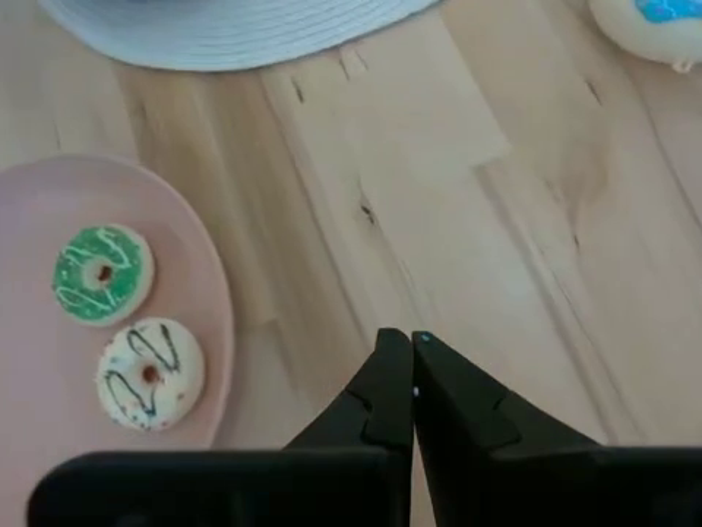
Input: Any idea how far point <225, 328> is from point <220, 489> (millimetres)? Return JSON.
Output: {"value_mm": 174}
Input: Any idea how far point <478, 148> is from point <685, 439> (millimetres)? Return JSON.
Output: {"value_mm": 146}
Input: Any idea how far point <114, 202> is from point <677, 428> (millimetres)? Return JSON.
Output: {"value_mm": 274}
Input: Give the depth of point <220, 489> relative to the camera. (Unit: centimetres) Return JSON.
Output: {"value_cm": 3.6}
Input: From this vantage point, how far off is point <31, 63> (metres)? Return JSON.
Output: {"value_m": 0.293}
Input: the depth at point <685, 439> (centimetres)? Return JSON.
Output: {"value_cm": 17.8}
